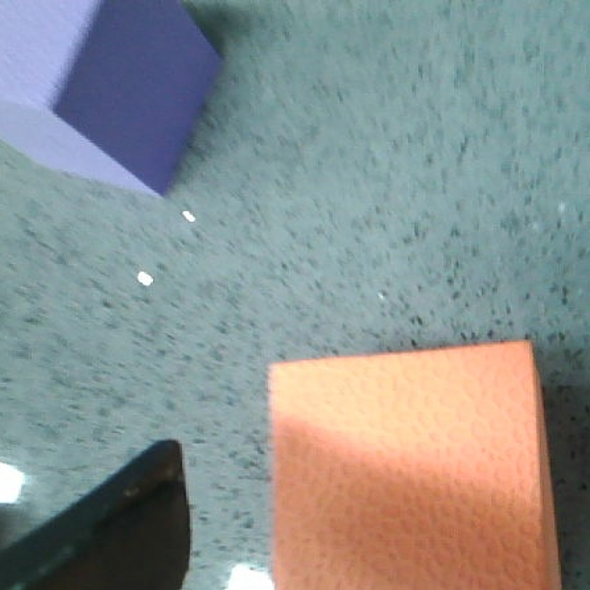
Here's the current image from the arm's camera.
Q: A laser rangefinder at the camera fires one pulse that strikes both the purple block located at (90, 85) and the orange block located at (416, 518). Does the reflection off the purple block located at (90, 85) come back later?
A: Yes.
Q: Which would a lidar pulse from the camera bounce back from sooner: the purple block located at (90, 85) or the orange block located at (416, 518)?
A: The orange block.
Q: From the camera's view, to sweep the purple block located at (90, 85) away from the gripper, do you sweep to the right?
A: No.
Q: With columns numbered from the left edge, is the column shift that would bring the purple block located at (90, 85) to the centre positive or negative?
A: Positive.
